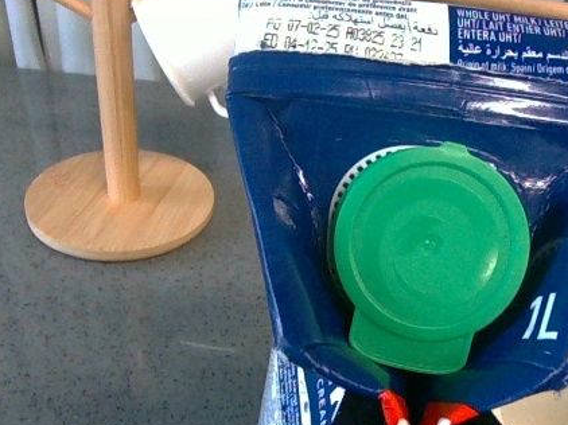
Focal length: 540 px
Prompt: After a quarter turn counterclockwise, is the green cap near (x=430, y=250) above or below the wooden mug tree?
Response: above

Prompt: A gripper starting at the camera moves straight at a fixed speed. Which of the wooden mug tree or the green cap near (x=430, y=250) takes less time to reach?
Response: the green cap

Prompt: With the camera looking straight north, which compass direction, east or west, leads from the green cap near (x=430, y=250) toward the wooden mug tree?
Response: west

Prompt: Suppose someone insists the green cap near (x=430, y=250) is not farther from the camera than the wooden mug tree. Are they wrong or right?
Response: right

